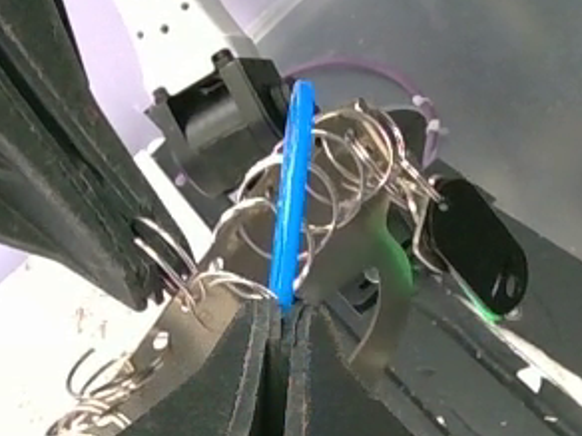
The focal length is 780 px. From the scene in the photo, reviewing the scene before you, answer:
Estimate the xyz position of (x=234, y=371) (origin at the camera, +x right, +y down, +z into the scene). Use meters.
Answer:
(-0.008, 0.021, 0.105)

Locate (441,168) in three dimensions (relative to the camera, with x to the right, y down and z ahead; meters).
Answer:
(0.105, -0.034, 0.539)

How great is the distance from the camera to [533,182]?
48.9cm

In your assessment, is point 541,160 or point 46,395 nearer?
point 541,160

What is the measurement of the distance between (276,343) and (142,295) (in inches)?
2.13

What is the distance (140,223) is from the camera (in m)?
0.17

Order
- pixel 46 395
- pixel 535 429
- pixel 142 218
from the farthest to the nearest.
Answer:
pixel 46 395
pixel 535 429
pixel 142 218

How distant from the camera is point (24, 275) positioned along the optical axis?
76.6 cm

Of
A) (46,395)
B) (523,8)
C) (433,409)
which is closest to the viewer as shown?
(433,409)

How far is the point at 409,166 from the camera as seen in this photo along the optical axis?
7.15 inches

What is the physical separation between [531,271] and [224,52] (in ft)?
0.72

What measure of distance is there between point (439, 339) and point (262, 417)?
1.214 feet

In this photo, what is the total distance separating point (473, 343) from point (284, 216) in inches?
12.81

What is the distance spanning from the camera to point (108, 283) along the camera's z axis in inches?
6.79

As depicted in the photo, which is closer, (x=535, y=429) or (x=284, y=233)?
(x=284, y=233)

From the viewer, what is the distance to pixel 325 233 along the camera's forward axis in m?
0.17

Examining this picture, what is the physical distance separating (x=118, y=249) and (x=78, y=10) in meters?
0.63

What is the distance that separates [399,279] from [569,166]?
12.92 inches

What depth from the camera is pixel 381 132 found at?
180mm

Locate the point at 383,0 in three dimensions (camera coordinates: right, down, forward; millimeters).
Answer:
(84, -197, 707)

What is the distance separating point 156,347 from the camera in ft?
0.56

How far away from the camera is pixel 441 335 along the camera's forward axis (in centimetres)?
46.0
